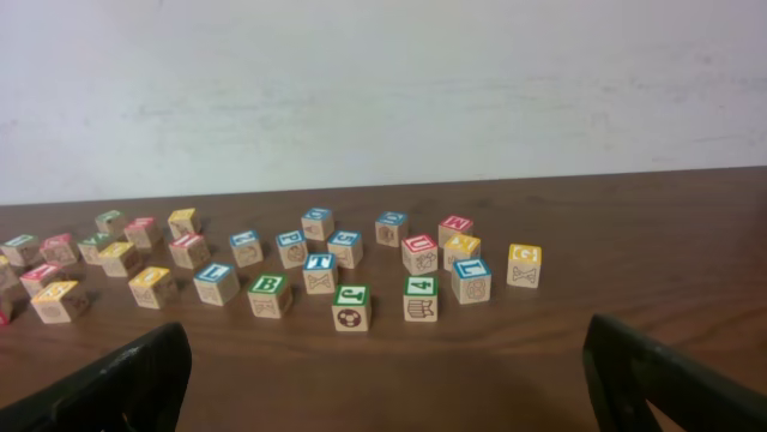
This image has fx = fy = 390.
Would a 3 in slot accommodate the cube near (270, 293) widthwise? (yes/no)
Yes
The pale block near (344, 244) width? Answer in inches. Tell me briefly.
The pale block near (344, 244) measures 1.5 in across.
